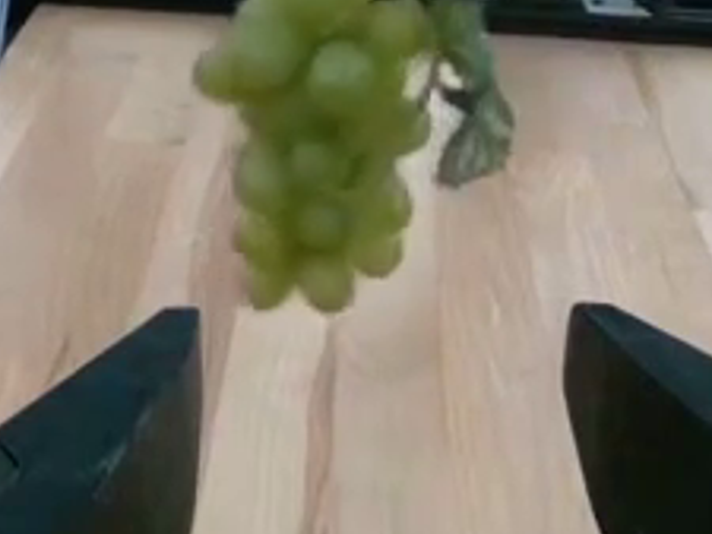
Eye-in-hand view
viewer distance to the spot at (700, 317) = 492 mm
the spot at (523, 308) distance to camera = 487 mm
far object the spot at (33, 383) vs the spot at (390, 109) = the spot at (33, 383)
